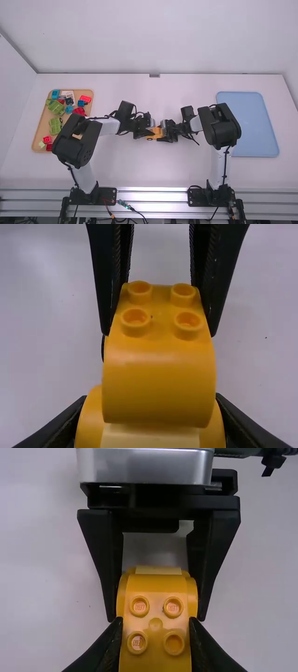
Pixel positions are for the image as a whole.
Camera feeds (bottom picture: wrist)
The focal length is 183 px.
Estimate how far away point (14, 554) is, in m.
0.169
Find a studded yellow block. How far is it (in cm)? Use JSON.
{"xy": [155, 609], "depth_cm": 9.0}
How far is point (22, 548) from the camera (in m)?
0.172
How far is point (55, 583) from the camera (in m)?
0.156
